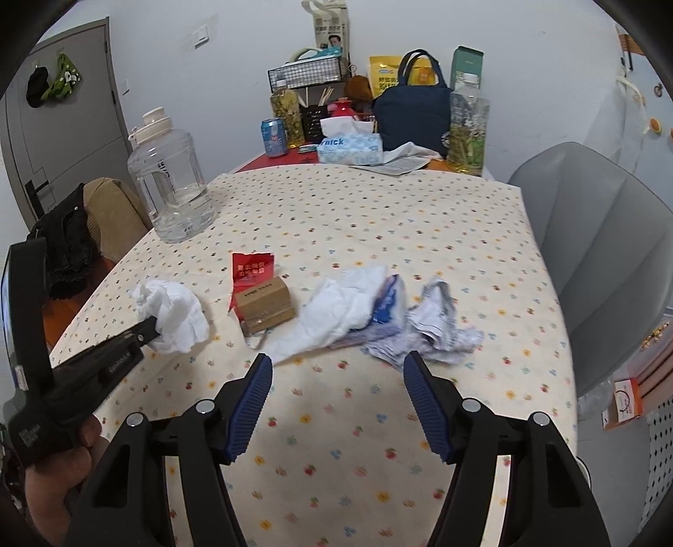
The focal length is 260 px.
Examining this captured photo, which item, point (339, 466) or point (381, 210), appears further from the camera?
point (381, 210)

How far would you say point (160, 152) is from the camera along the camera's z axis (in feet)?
0.913

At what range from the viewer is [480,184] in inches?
16.47

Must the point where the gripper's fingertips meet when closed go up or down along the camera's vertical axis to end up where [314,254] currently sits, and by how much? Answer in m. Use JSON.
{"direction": "up", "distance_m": 0.077}

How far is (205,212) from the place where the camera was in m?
0.382

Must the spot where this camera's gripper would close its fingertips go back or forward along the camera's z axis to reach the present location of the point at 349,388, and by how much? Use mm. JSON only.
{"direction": "forward", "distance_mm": 57}

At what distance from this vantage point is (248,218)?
392 millimetres

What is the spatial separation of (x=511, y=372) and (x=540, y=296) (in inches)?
4.58

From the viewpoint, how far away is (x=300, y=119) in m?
0.685

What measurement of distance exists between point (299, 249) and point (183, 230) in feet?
0.713

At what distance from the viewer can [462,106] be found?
0.378 meters

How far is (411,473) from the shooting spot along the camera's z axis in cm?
13.5

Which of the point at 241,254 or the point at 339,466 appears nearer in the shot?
the point at 339,466

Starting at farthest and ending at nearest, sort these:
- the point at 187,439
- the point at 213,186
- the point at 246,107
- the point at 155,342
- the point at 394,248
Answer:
1. the point at 246,107
2. the point at 213,186
3. the point at 394,248
4. the point at 155,342
5. the point at 187,439

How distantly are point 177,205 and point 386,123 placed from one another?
0.496 meters

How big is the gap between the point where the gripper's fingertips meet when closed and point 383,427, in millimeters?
77

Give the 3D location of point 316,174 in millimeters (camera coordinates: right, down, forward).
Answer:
(-39, -233, 490)

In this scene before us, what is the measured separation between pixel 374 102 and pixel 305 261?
53.6cm

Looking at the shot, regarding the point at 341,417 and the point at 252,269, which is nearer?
the point at 341,417

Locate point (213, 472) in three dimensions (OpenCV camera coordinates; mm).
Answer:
(-30, 44, 45)

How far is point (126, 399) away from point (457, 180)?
1.983 ft

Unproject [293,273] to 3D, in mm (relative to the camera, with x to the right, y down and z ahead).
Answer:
(-47, -17, 285)

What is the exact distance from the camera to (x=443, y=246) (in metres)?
0.297

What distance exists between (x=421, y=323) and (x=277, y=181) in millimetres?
459

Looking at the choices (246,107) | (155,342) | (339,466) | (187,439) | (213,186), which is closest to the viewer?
(187,439)

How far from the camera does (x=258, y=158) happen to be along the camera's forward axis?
27.08 inches

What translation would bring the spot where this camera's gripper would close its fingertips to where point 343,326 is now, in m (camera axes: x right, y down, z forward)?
(0.004, -0.010, 0.049)
